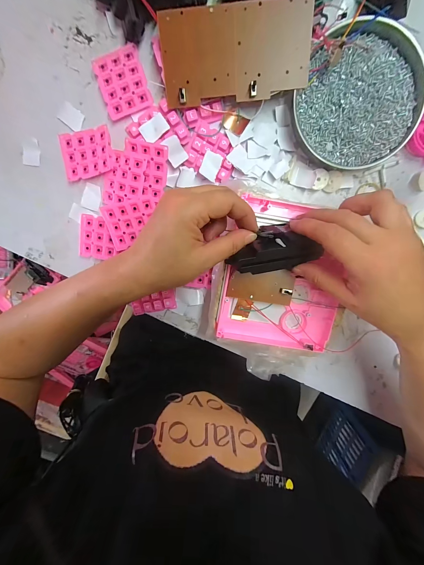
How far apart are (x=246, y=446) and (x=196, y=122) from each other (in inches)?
13.16

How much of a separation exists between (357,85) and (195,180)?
0.203 metres

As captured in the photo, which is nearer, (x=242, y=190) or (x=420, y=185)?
(x=242, y=190)

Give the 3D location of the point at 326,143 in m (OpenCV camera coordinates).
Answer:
(0.134, -0.162, 0.265)

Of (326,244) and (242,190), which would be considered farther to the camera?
(242,190)

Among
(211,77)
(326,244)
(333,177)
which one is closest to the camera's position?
(326,244)

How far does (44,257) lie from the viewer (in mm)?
289

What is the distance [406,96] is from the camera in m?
0.244

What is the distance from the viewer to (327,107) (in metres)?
0.255

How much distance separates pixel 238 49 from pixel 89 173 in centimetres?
19.8

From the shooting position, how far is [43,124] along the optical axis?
0.849 ft

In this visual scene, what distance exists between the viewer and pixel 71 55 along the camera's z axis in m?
0.246

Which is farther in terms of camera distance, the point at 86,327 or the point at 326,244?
the point at 86,327

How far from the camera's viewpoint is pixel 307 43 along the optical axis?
0.718 ft

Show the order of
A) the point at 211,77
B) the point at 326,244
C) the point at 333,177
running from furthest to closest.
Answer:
the point at 333,177 > the point at 211,77 > the point at 326,244

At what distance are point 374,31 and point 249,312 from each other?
0.322 meters

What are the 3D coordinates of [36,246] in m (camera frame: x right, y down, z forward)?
(-0.221, -0.045, 0.286)

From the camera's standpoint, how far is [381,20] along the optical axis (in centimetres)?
22.1

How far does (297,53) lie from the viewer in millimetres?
222

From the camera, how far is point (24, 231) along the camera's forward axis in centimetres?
28.0

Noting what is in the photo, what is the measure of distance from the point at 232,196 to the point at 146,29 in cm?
22.3

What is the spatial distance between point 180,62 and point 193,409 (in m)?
0.348

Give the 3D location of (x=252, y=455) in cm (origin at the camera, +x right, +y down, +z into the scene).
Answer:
(3.5, 15.2, 20.0)
